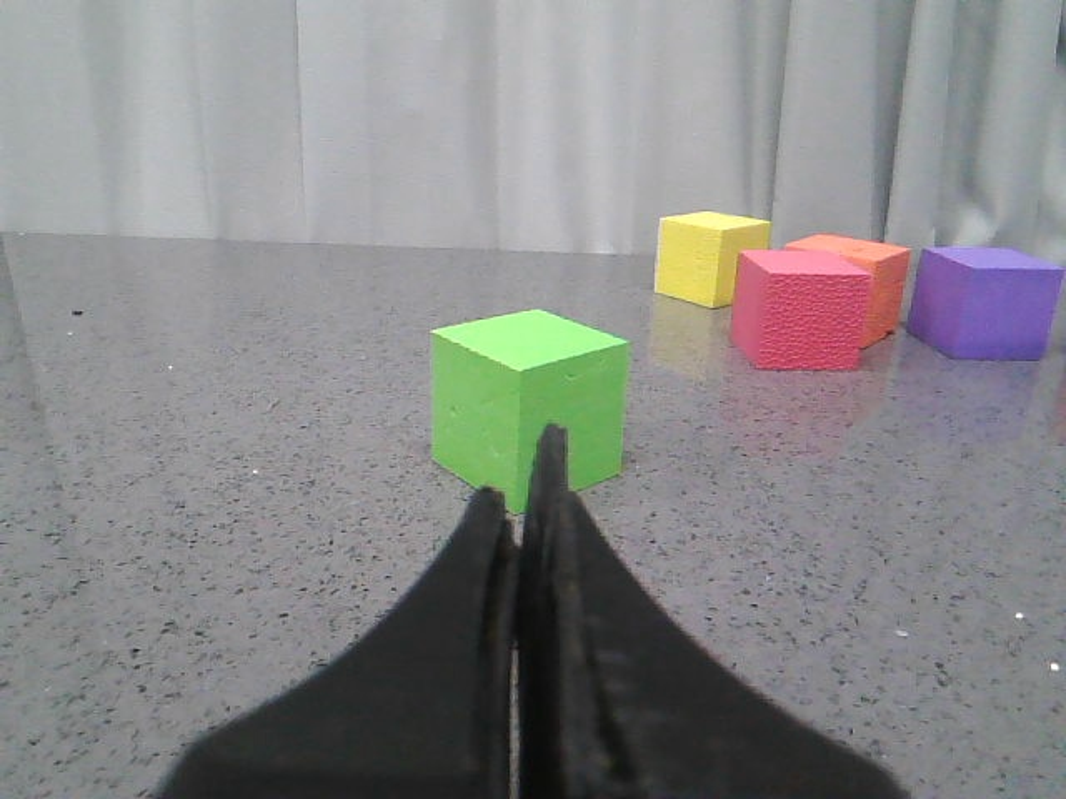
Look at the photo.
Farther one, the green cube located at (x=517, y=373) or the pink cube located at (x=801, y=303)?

The pink cube.

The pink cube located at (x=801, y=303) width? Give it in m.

Approx. 0.079 m.

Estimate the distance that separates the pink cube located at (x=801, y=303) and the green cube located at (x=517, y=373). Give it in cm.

Approx. 23.9 cm.

